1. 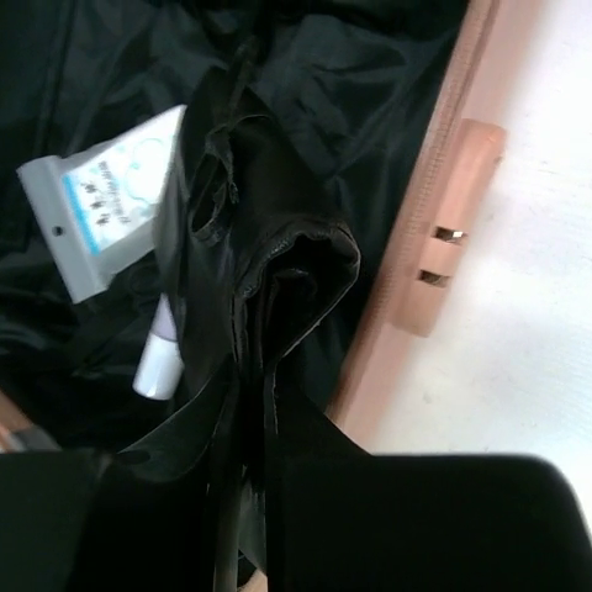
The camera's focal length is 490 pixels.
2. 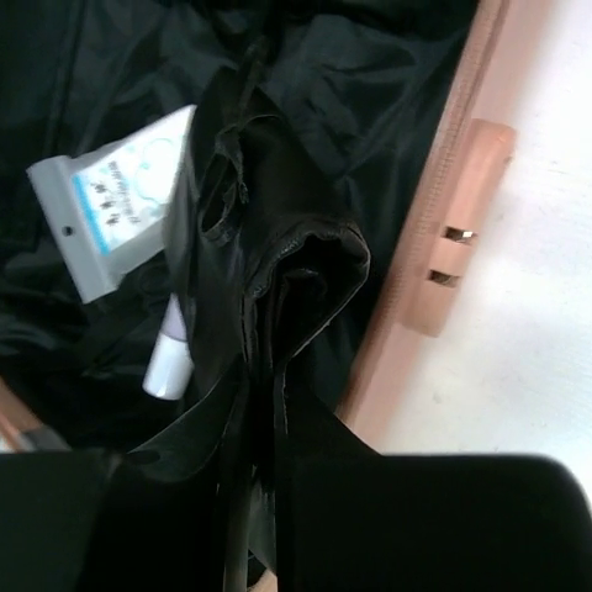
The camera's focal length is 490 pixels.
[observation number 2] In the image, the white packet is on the left.
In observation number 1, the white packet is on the left.
